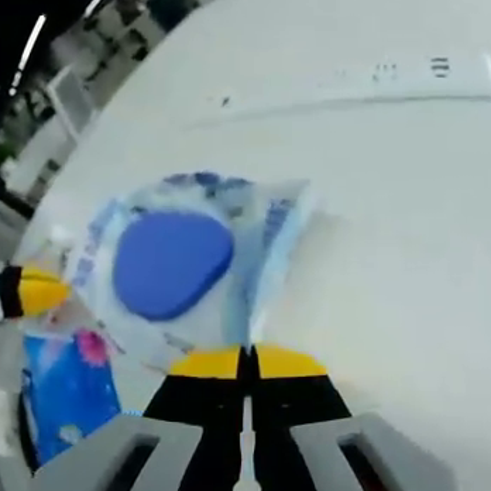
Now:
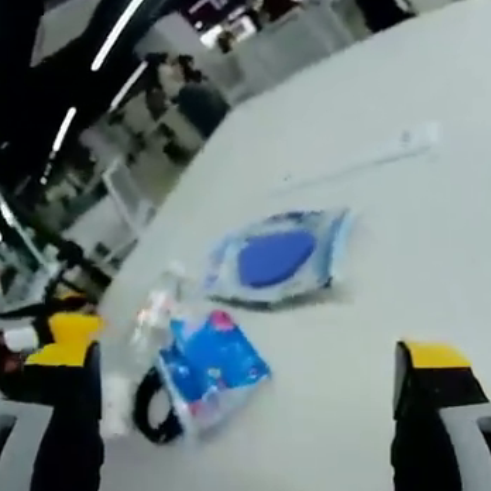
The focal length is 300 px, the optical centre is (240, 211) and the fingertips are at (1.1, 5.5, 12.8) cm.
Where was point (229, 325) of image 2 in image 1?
[98, 357]
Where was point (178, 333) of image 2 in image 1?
[35, 360]
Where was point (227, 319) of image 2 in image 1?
[98, 346]
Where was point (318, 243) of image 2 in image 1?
[237, 252]
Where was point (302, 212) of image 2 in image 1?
[218, 176]
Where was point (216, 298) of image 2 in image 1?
[85, 308]
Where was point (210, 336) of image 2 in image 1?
[72, 377]
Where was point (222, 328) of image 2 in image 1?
[90, 360]
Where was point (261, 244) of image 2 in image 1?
[150, 226]
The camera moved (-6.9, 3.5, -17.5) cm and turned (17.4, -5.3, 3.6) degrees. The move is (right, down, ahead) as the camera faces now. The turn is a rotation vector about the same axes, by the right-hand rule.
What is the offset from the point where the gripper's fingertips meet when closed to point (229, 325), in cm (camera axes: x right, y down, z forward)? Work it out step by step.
In image 1: (98, 357)
Lens distortion: too large to triangulate
Estimated depth ~ 32.3 cm
Right of the camera ~ -1.3 cm
Down from the camera ~ 13.0 cm
Offset = (right, down, depth) - fingertips = (-1.3, 13.0, 32.3) - (1.1, 5.5, 12.8) = (-2.4, 7.5, 19.5) cm
If I closed now, would that point be between the fingertips? no
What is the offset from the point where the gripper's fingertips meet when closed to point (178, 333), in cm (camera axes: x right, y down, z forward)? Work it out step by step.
In image 1: (35, 360)
Lens distortion: too large to triangulate
Estimated depth ~ 31.7 cm
Right of the camera ~ -7.1 cm
Down from the camera ~ 14.0 cm
Offset = (right, down, depth) - fingertips = (-7.1, 14.0, 31.7) - (1.1, 5.5, 12.8) = (-8.2, 8.5, 18.9) cm
If I closed now, would that point be between the fingertips? no
